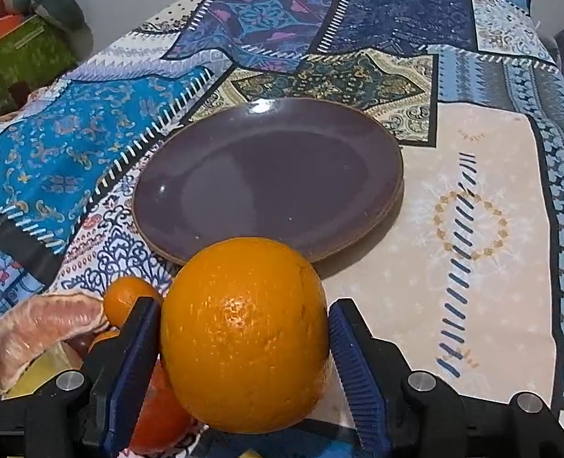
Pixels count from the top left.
camera distance difference the purple plate near (272, 181) vs the big orange near (244, 337): 180 millimetres
range offset pixel (98, 21) behind the patchwork cloth near (489, 200): 1064 millimetres
pixel (513, 328) distance from lens: 180 millimetres
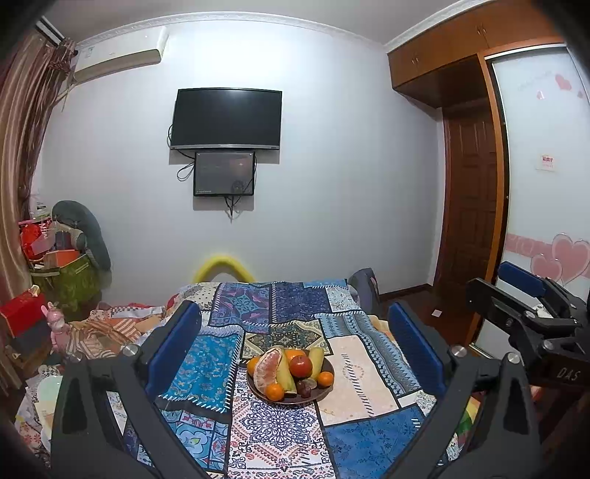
range offset the patchwork cloth near (354, 369) behind the red apple near (300, 364): 65 millimetres
pixel (339, 209) distance from lens: 1692 millimetres
